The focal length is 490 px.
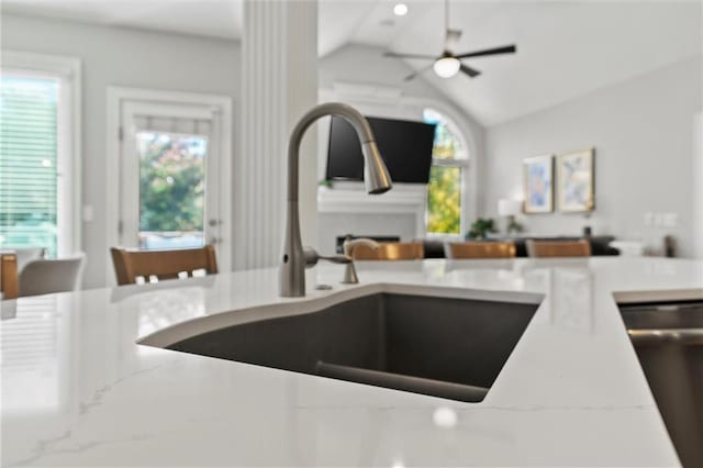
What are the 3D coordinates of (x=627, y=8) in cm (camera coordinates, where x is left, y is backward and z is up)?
(-252, -444, 206)

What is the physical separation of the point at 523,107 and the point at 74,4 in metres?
5.38

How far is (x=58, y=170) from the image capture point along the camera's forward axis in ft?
14.4

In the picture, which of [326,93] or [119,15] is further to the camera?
[326,93]

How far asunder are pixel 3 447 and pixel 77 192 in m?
4.70

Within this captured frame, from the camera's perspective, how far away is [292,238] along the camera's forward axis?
1011 millimetres

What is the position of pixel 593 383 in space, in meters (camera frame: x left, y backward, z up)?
(-0.23, -0.47, -0.14)

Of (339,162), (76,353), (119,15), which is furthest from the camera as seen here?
(119,15)

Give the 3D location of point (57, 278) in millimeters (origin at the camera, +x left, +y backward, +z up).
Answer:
(1521, -2523, -230)

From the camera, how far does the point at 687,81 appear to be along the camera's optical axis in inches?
180

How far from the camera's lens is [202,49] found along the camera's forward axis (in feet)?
15.9

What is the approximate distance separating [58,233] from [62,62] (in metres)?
1.54

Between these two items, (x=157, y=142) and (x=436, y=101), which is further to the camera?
(x=436, y=101)

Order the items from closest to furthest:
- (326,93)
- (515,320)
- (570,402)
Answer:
(570,402), (515,320), (326,93)

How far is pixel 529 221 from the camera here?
6863mm

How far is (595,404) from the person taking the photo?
1.37ft

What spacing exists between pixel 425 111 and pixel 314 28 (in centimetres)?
565

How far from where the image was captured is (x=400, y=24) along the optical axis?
6281mm

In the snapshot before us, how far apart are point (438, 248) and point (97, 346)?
139 inches

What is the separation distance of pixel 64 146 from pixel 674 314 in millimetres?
4780

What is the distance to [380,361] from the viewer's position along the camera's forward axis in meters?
1.22

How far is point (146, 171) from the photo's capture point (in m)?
4.61

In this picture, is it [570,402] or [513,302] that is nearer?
[570,402]
